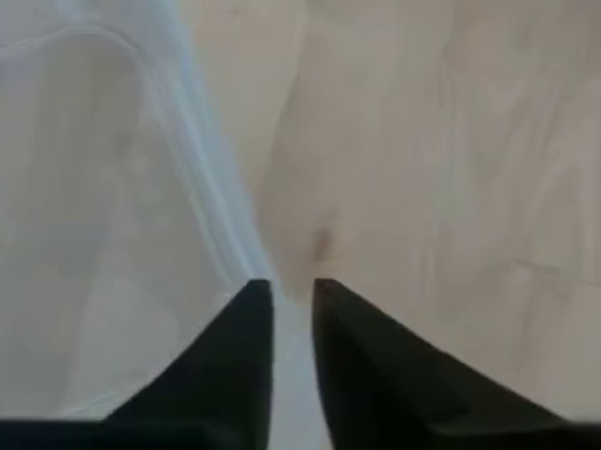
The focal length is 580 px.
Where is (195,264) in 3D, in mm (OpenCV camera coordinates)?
(-35, 13, 190)

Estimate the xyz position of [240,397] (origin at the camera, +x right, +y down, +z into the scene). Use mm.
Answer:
(-7, 19, 62)

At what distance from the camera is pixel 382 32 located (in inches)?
7.55

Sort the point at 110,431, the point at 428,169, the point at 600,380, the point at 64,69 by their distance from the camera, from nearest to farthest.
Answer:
the point at 110,431 → the point at 64,69 → the point at 428,169 → the point at 600,380

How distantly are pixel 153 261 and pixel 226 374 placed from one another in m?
0.13

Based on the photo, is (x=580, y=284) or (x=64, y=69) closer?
(x=64, y=69)

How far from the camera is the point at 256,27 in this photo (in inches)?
7.23

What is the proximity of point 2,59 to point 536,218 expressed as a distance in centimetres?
18.7

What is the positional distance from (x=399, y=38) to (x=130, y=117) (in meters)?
0.09

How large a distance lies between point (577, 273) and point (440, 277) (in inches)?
1.97

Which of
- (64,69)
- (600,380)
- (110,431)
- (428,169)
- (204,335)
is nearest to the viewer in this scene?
(110,431)

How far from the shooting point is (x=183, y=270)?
189 millimetres

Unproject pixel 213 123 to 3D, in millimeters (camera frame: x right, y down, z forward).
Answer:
(-29, -33, 185)

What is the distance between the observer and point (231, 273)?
0.631 ft

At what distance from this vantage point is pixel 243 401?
6.2cm

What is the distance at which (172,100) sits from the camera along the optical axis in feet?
0.60

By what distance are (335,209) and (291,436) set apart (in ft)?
0.26

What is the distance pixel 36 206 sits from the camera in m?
0.18

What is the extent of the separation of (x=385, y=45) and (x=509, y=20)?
4.4 cm

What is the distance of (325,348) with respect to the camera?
9.4 cm

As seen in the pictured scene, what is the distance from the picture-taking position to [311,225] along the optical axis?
0.20 metres
